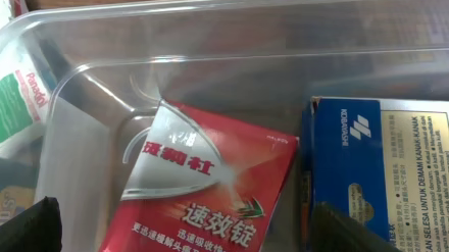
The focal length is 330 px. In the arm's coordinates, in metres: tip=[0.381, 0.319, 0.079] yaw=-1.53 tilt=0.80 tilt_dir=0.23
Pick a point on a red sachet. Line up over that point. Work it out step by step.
Red sachet: at (197, 199)
Spot straight below the gripper: (204, 228)
Offset right in the image ~ -0.004 m
Offset up in the image ~ 0.011 m
Image right, in the arm's axes = (cos(yaw), sin(yaw)) = (cos(-1.53), sin(-1.53)) = (0.041, -0.999)
Image up, in the arm's axes = (-sin(yaw), cos(yaw)) = (0.999, 0.041)
Move = offset right * image right + offset up * image up = -0.004 * (0.041, -0.999) + 0.011 * (0.999, 0.041) = (0.011, 0.004) m
Target = tip + move = (0.381, 0.319) + (0.011, 0.004) = (0.392, 0.323) m
Distance to move = sqrt(0.011**2 + 0.004**2) = 0.012 m
Lined up before the move (within 0.02 m)? 0.012 < 0.02, so yes
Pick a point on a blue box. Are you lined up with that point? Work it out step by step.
Blue box: at (403, 179)
Spot straight below the gripper: (204, 228)
Offset right in the image ~ 0.083 m
Offset up in the image ~ 0.020 m
Image right, in the arm's axes = (cos(yaw), sin(yaw)) = (cos(-1.53), sin(-1.53)) = (0.041, -0.999)
Image up, in the arm's axes = (-sin(yaw), cos(yaw)) = (0.999, 0.041)
Move = offset right * image right + offset up * image up = 0.083 * (0.041, -0.999) + 0.020 * (0.999, 0.041) = (0.023, -0.082) m
Target = tip + move = (0.381, 0.319) + (0.023, -0.082) = (0.404, 0.237) m
Distance to move = sqrt(0.023**2 + (-0.082)**2) = 0.085 m
Lined up (within 0.02 m)? 0.085 >= 0.02, so no
